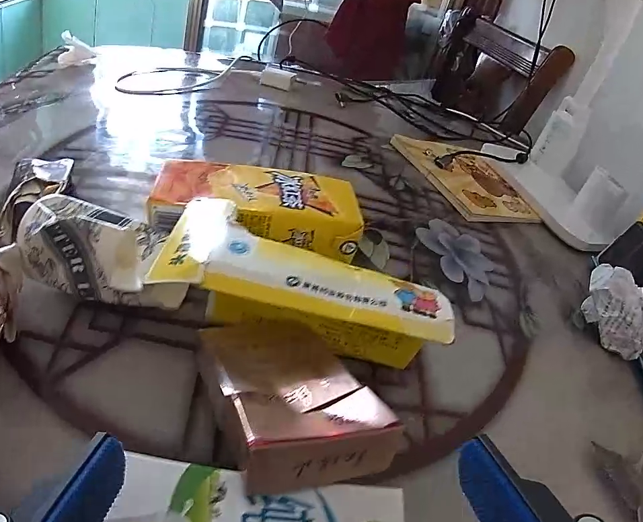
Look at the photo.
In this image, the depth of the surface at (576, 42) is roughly fifty-six centimetres.
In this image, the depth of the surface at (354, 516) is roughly twelve centimetres.
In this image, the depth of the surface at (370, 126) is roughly fifty centimetres.
